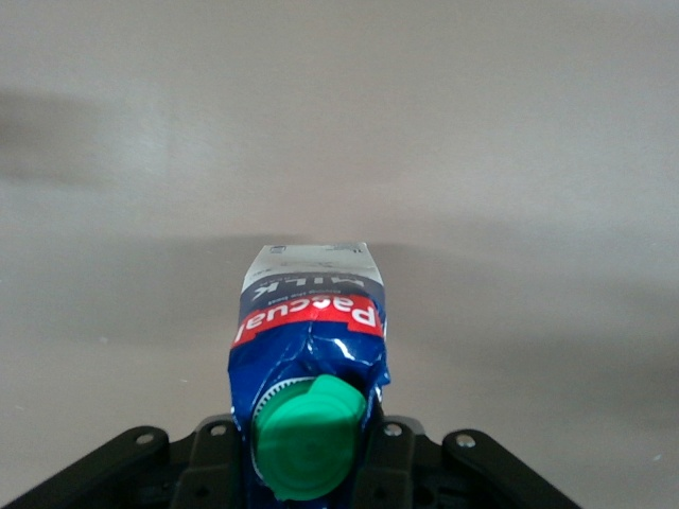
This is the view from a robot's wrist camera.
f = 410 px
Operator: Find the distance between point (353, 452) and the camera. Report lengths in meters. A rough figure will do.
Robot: 0.12 meters
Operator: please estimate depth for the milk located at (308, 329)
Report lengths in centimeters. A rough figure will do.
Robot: 12 centimeters
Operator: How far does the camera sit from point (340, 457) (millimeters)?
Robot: 115 millimeters
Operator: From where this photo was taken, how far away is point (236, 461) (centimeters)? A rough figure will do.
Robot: 10 centimeters
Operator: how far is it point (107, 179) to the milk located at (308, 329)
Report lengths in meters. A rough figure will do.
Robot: 0.33 meters
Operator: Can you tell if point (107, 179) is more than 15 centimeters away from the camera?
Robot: Yes
